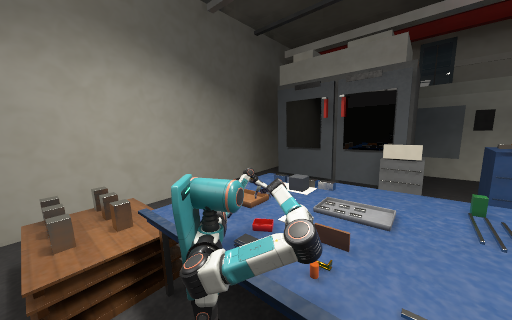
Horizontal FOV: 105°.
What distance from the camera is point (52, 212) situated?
2.105 metres

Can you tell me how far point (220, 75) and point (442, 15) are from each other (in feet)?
19.383

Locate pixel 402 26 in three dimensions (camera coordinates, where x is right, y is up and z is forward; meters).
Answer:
(4.045, 3.686, 5.491)

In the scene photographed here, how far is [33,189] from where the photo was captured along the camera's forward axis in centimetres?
322.2

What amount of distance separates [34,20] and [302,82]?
17.000 feet

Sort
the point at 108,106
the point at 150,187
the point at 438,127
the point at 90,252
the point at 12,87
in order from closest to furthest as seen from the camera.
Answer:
the point at 90,252 → the point at 12,87 → the point at 108,106 → the point at 150,187 → the point at 438,127

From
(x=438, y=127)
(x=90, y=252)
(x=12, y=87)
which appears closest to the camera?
(x=90, y=252)

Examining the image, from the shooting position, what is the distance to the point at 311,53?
17.852 ft

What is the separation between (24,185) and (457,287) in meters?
5.109

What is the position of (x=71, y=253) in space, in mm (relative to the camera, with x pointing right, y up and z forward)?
(-1689, -856, 1821)

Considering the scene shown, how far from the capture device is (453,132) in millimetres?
5705

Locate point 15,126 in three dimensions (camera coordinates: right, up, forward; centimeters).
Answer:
(-366.4, 51.0, 303.0)

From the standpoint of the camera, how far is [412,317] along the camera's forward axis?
2.518 ft

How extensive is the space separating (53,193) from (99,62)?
8.142 feet

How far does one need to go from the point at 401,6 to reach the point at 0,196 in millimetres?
10076

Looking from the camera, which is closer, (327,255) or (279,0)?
(327,255)

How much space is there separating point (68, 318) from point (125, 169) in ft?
10.200

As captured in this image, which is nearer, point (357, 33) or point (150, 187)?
point (150, 187)

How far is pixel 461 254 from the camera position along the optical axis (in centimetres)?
114.9

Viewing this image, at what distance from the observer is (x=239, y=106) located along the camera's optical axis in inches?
258.84

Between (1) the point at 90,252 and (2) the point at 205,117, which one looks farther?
(2) the point at 205,117

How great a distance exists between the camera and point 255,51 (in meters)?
6.952

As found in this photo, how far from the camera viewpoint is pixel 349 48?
15.269 feet
